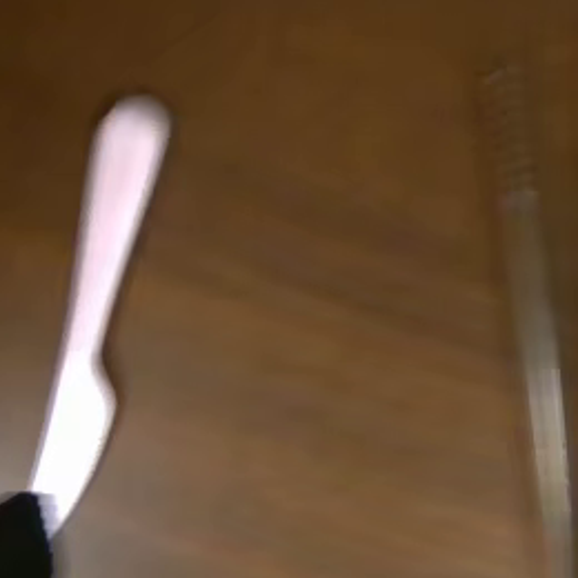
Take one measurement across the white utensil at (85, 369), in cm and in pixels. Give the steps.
Actual size ~ 16.5 cm
Endpoints: (54, 533), (138, 98)
Size in the image = sqrt((138 - 54)**2 + (533 - 98)**2) = 443 px
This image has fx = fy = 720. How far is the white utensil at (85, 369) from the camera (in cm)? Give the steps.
Distance from the camera = focal length * actual size / size in the image = 720 * 16.5 / 443 = 26.8 cm
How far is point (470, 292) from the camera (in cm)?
25.1
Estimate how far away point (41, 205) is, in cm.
26.0
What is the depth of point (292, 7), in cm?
24.7
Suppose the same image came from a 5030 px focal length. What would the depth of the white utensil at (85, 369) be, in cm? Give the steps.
Distance from the camera = focal length * actual size / size in the image = 5030 * 16.5 / 443 = 187.3 cm
